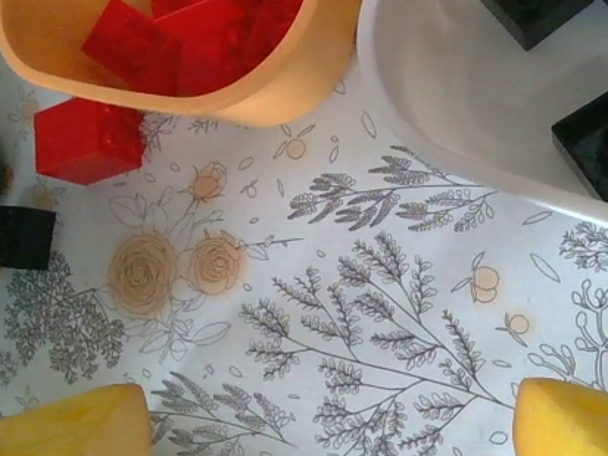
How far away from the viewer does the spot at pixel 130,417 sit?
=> about 9 cm
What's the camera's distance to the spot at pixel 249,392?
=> about 25 cm
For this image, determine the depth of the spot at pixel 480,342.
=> about 22 cm
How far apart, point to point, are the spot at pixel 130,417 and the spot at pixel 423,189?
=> about 17 cm
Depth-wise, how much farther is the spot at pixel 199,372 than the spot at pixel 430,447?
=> about 4 cm
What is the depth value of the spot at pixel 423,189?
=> about 23 cm
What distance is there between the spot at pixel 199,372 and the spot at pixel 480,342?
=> about 12 cm
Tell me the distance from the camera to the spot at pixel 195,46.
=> about 24 cm
